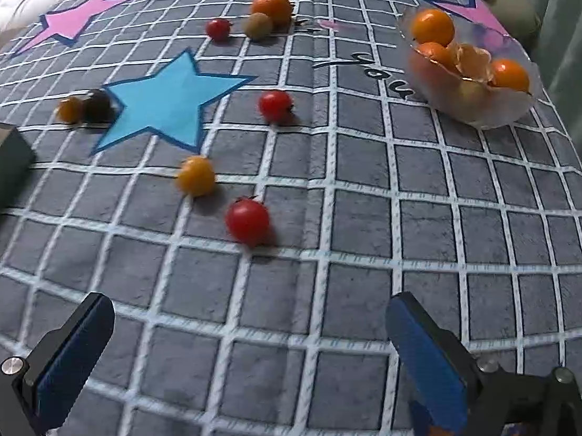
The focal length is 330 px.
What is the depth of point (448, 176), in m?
0.176
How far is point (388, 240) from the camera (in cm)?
15.8
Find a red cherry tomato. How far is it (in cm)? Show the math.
Pixel: (249, 223)
Opposite edges: (227, 211), (269, 232)
Size in pixels = √((269 − 227)² + (232 − 211)²) = 47 px
Actual size ≈ 2.2 cm
Depth = focal length × actual size / size in pixels = 330 × 2.2 / 47 = 15.4 cm
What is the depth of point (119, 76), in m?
0.265
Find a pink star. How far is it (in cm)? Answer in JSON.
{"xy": [65, 26], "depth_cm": 37.8}
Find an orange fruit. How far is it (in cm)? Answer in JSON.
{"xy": [430, 26], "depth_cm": 19.5}
